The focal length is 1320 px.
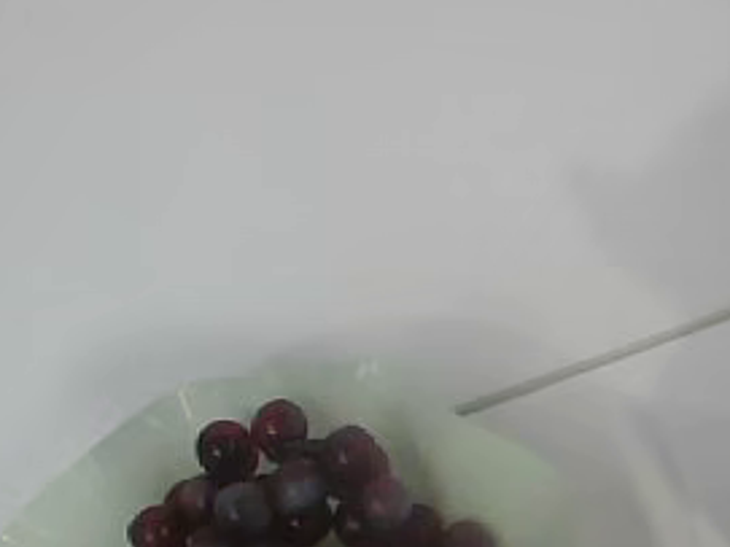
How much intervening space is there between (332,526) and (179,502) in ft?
0.169

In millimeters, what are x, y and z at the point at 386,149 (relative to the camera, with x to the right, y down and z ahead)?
(9, -52, 566)

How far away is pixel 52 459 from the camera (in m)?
0.535

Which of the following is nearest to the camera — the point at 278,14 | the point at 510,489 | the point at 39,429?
the point at 510,489

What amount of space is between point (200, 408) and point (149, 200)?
0.498 ft

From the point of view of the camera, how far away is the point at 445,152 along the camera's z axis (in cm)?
55.6

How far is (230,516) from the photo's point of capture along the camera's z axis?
1.382 feet

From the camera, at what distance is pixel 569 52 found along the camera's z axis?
1.849 ft

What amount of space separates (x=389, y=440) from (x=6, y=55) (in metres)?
0.327

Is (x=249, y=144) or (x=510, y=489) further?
(x=249, y=144)

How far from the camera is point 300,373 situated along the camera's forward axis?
0.463 metres

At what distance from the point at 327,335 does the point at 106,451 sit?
0.105m

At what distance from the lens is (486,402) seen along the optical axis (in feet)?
1.618

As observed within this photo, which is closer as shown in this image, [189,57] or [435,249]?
[435,249]

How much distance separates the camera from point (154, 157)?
23.69 inches

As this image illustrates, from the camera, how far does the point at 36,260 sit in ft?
1.942

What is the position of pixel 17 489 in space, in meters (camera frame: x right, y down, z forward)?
(-0.138, 0.086, 0.533)

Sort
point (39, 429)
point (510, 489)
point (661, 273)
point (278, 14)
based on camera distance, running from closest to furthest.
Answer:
point (510, 489) → point (661, 273) → point (39, 429) → point (278, 14)

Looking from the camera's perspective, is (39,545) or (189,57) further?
(189,57)

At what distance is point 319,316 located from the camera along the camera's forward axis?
1.747 feet

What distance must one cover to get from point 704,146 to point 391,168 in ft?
0.423

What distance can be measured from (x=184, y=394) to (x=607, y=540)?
0.512 feet

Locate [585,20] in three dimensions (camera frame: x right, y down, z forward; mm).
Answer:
(94, -108, 569)
